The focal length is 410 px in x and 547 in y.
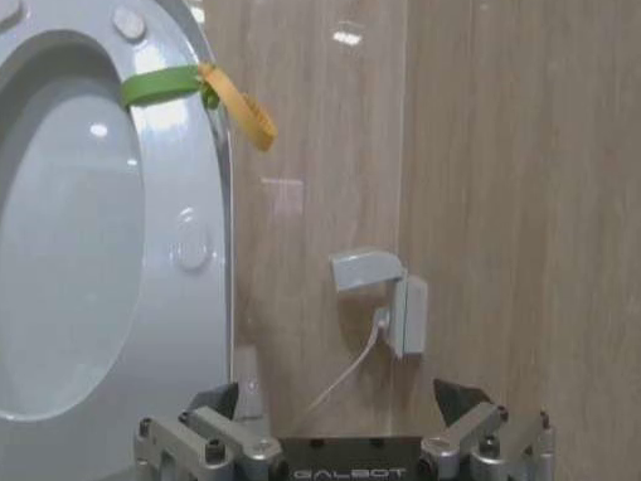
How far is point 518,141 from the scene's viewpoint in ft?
1.619

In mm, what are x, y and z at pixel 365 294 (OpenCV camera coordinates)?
(87, 76, 767)

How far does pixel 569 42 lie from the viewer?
0.416 meters

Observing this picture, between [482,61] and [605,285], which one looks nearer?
[605,285]

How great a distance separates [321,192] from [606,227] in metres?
0.489

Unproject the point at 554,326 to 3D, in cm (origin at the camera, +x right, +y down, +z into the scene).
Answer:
(24.1, 6.7, 41.3)

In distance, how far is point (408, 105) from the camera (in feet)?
2.644

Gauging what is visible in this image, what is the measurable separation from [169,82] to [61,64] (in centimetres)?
14.1

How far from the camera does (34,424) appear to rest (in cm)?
35.1

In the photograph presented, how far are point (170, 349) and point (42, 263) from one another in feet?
0.647

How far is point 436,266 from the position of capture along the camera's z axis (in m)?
0.705

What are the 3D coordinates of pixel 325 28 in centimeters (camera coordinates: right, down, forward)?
(1.1, -30.2, 79.7)

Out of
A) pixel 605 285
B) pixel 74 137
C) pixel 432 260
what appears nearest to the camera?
pixel 605 285

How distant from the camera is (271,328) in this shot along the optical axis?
75.0 cm

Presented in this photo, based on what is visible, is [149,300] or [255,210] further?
[255,210]

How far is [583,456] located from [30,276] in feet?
1.892

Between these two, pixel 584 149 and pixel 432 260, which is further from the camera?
pixel 432 260

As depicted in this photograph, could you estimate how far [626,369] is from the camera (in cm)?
32.7

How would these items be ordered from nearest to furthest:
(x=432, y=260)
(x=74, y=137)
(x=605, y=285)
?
1. (x=605, y=285)
2. (x=74, y=137)
3. (x=432, y=260)

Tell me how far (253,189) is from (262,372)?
0.252 metres

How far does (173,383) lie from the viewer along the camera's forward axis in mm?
364

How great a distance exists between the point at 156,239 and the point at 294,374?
41.5 cm

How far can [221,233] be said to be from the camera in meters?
0.398
